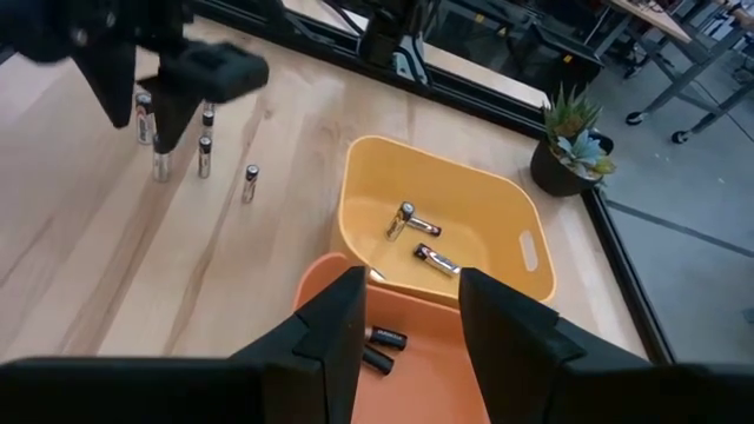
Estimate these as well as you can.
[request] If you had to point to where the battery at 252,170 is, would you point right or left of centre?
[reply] left
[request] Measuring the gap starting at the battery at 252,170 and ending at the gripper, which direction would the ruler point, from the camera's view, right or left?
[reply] right
